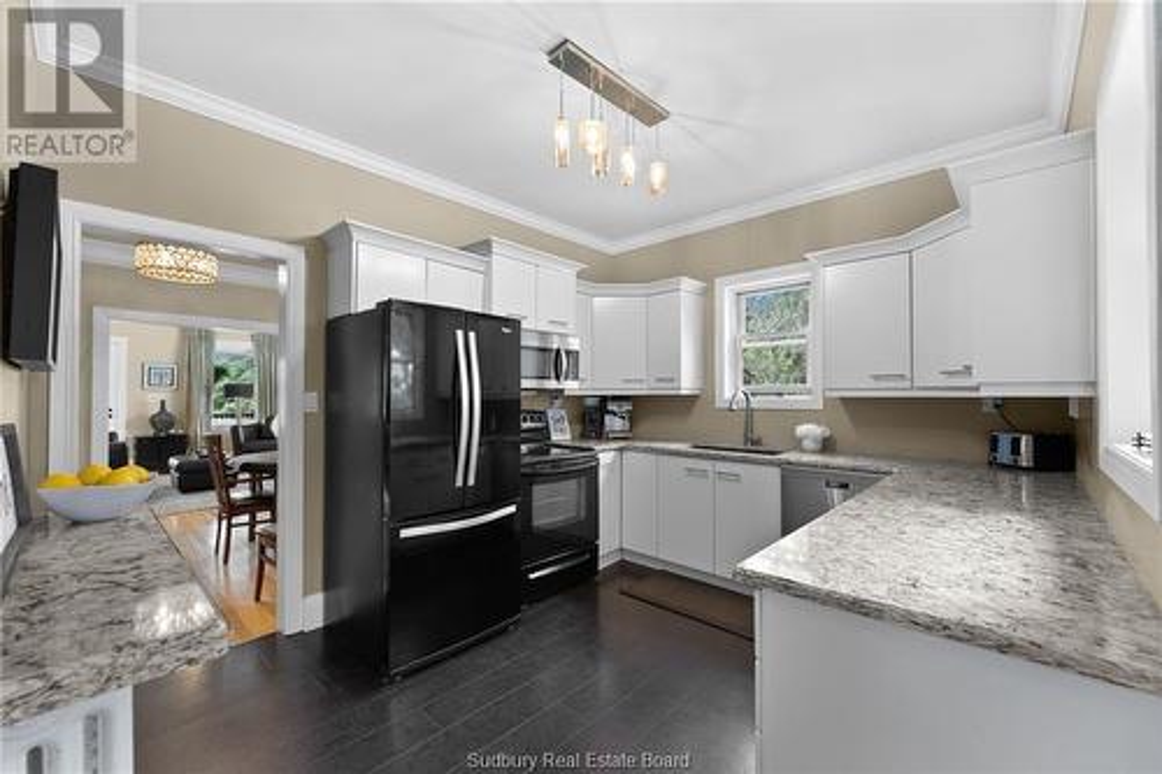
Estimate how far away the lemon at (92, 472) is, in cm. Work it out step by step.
Edge pixels: (77, 473), (111, 472)
Real size: about 10.3 cm
Size in pixels = sqrt((111 - 77)^2 + (473 - 472)^2) = 34 px
Focal length: about 500 px
Depth = focal length * real size / size in pixels = 500 * 10.3 / 34 = 151.5 cm
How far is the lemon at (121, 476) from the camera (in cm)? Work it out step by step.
Edge pixels: (97, 480), (144, 477)
Real size: about 14.3 cm
Size in pixels = sqrt((144 - 97)^2 + (480 - 477)^2) = 47 px
Depth = focal length * real size / size in pixels = 500 * 14.3 / 47 = 152.1 cm
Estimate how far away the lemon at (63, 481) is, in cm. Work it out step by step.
Edge pixels: (40, 485), (81, 483)
Real size: about 12.1 cm
Size in pixels = sqrt((81 - 40)^2 + (485 - 483)^2) = 41 px
Depth = focal length * real size / size in pixels = 500 * 12.1 / 41 = 147.6 cm
